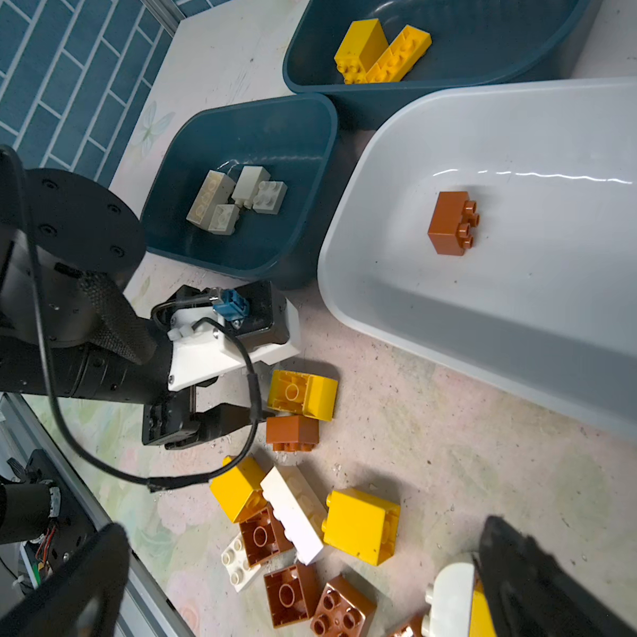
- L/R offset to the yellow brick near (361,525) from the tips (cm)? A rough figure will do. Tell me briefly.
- Close to 4 cm to the right.
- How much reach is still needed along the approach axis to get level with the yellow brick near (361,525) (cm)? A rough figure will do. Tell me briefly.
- 9 cm along the approach axis.
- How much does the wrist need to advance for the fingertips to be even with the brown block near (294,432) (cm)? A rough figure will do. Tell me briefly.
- 15 cm more.
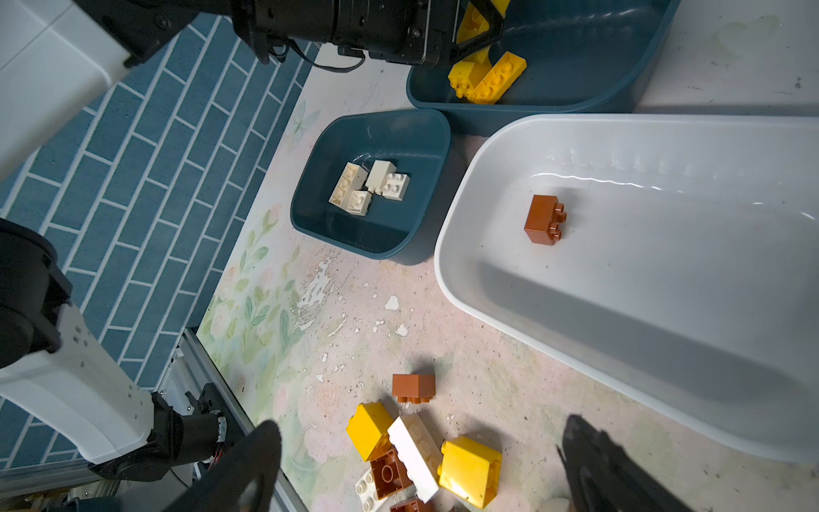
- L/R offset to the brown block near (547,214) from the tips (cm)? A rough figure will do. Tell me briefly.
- Close to 11 cm to the right.
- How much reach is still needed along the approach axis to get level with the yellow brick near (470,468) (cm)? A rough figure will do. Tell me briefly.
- 7 cm along the approach axis.
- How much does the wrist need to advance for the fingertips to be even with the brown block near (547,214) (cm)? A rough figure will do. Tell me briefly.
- 17 cm more.
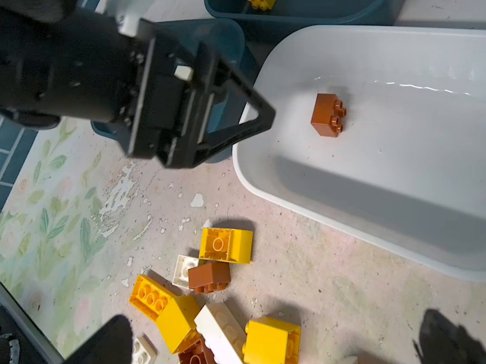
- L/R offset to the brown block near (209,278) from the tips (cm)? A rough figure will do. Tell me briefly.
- Close to 6 cm to the left.
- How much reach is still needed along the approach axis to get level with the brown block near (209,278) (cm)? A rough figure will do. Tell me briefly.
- 15 cm along the approach axis.
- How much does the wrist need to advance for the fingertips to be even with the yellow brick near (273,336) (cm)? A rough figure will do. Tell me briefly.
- 10 cm more.
